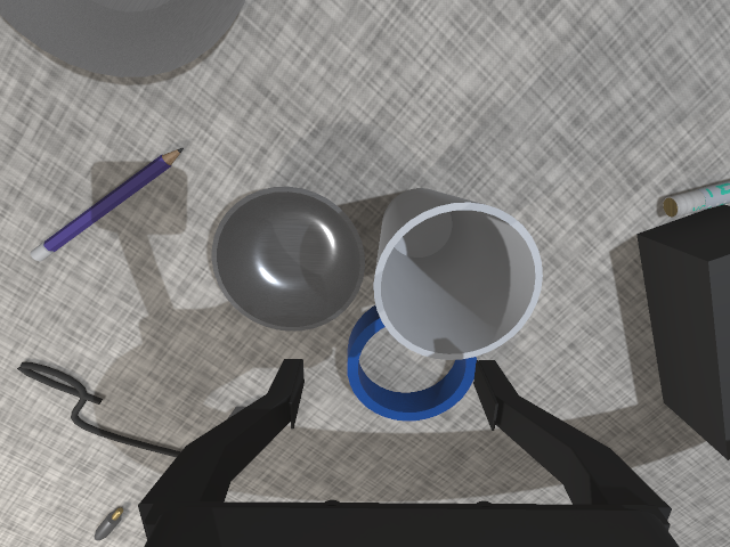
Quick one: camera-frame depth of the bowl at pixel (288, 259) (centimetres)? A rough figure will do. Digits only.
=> 28
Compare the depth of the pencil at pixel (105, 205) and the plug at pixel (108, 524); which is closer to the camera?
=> pencil
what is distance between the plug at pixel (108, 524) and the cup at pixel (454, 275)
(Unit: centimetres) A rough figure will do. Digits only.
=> 36
